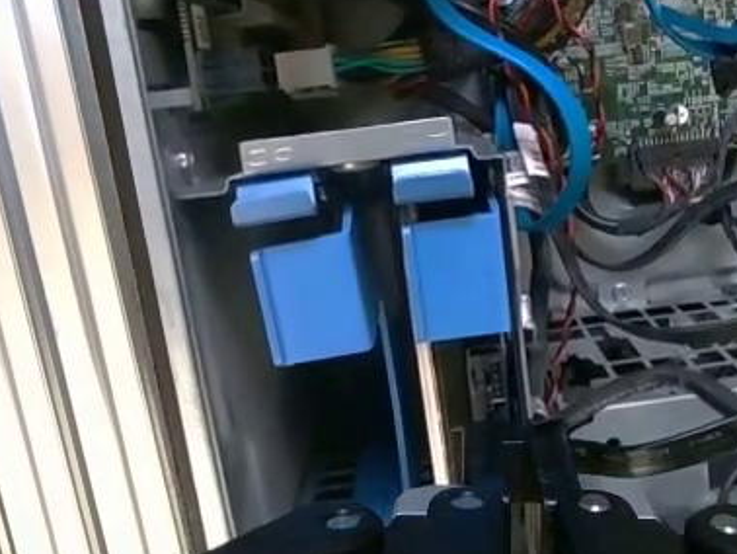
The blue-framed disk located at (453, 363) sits 18 cm from the camera.
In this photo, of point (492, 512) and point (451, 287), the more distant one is point (451, 287).
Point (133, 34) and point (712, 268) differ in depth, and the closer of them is point (133, 34).
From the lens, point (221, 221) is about 18 cm away.
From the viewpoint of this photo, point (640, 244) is 31 cm away.
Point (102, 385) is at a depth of 34 cm.
